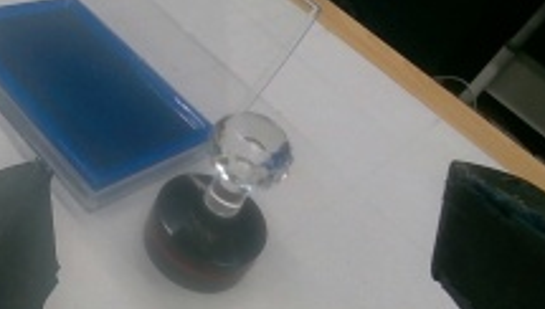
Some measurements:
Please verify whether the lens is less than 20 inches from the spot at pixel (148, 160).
Yep.
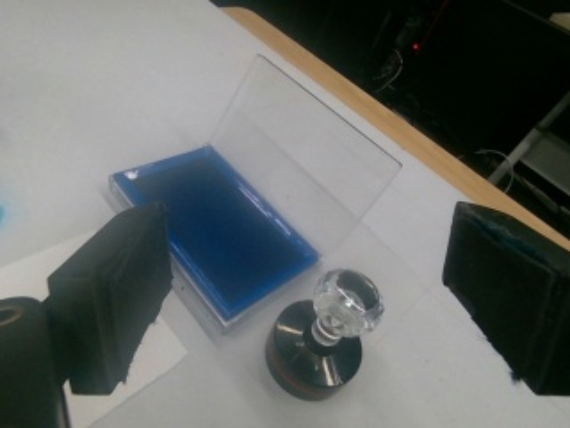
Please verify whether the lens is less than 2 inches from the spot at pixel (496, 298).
Nope.
